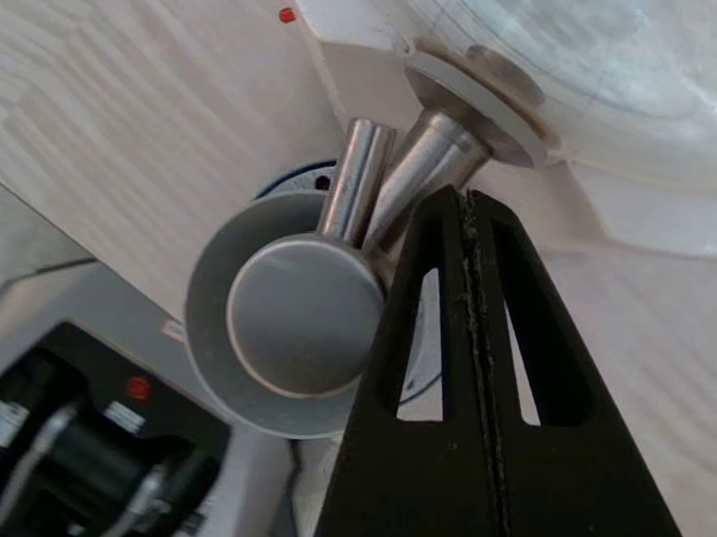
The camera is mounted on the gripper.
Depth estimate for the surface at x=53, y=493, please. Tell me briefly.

From where the picture was taken, the surface at x=53, y=493 is about 1034 mm away.

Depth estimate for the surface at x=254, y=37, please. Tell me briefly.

From where the picture was taken, the surface at x=254, y=37 is about 383 mm away.

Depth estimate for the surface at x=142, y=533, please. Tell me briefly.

From where the picture was taken, the surface at x=142, y=533 is about 1068 mm away.

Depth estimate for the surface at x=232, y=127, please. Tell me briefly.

From where the picture was taken, the surface at x=232, y=127 is about 387 mm away.

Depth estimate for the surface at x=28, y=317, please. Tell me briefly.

From where the picture was taken, the surface at x=28, y=317 is about 998 mm away.

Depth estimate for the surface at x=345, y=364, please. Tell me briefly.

From where the picture was taken, the surface at x=345, y=364 is about 128 mm away.

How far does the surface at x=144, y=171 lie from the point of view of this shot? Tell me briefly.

The surface at x=144, y=171 sits 395 mm from the camera.

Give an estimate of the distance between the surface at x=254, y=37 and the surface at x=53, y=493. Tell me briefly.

distance from the surface at x=254, y=37 to the surface at x=53, y=493 is roughly 879 mm

